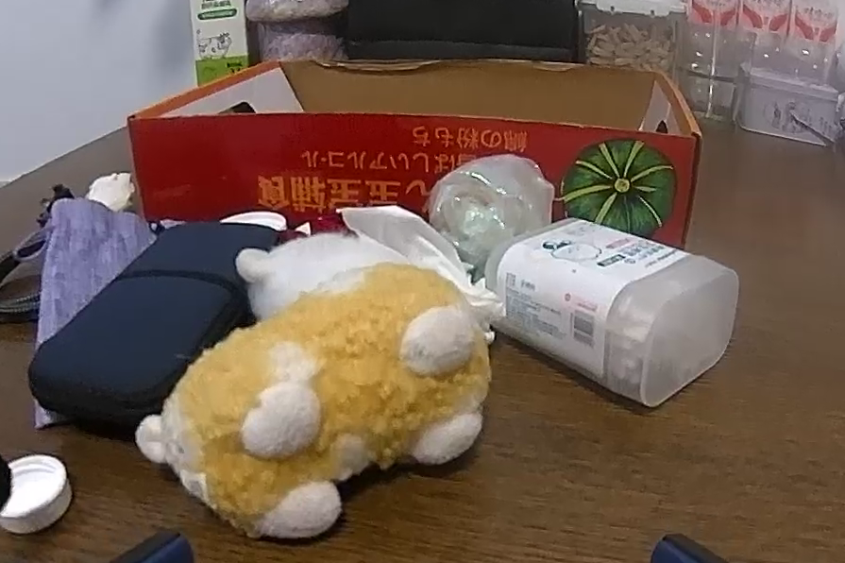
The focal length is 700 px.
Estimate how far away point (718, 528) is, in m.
0.203
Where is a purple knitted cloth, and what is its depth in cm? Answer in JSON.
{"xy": [90, 242], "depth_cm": 31.7}
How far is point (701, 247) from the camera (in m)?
0.386
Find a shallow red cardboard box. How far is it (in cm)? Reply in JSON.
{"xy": [299, 140], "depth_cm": 36.7}
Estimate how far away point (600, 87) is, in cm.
52.2
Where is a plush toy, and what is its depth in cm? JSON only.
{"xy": [367, 366], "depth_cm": 19.8}
